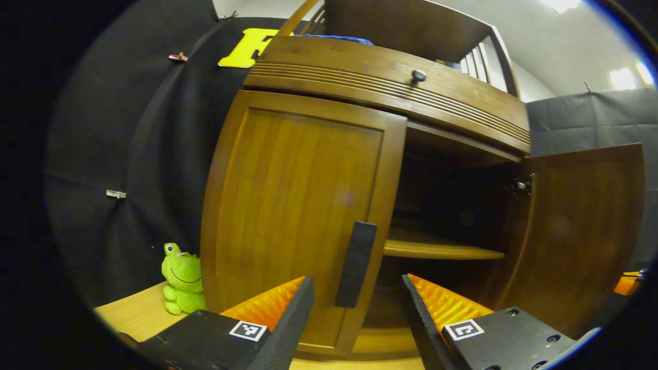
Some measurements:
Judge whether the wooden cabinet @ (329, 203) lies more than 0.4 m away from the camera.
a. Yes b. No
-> b.
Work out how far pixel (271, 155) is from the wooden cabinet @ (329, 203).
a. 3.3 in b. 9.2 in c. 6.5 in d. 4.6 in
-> d.
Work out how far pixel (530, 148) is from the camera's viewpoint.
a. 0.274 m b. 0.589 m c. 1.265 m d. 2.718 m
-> a.
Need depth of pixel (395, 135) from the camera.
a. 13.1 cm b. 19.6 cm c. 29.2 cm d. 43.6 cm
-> c.
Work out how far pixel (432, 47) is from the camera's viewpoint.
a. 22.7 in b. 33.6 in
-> a.
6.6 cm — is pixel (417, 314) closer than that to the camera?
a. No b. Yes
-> a.
